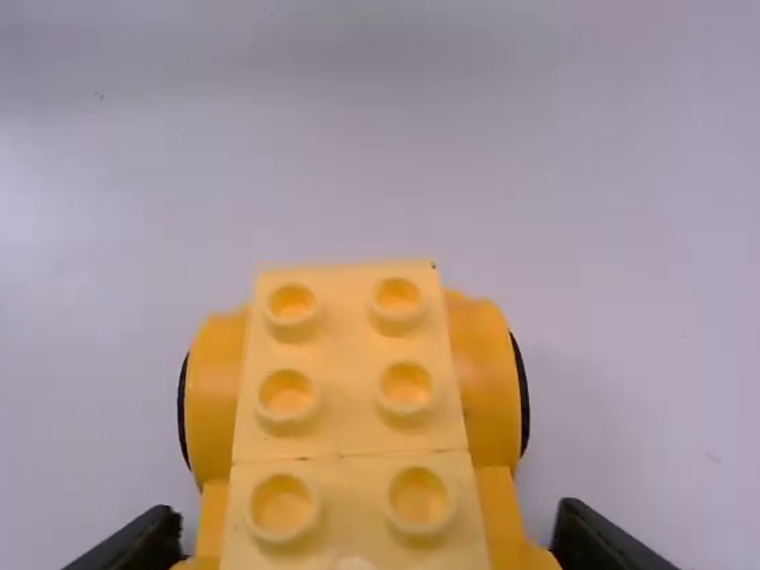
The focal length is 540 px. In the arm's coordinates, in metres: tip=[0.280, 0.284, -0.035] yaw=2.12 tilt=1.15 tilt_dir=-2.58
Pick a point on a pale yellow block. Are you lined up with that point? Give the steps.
Pale yellow block: pixel (348, 550)
Going straight down, the gripper lands at: (367, 533)
Gap right in the image ≈ -0.001 m
Gap up in the image ≈ -0.013 m
Image right, in the arm's axes = (cos(yaw), sin(yaw)) = (cos(2.12), sin(2.12)) = (-0.522, 0.853)
Image up, in the arm's axes = (-sin(yaw), cos(yaw)) = (-0.853, -0.522)
Move = gap right × image right + gap up × image up = -0.001 × (-0.522, 0.853) + (-0.013) × (-0.853, -0.522) = (0.012, 0.006) m
Target = tip + move = (0.280, 0.284) + (0.012, 0.006) = (0.292, 0.290) m
Distance to move = √(0.012² + 0.006²) = 0.013 m
Lined up (within 0.02 m)? 0.013 < 0.02, so yes
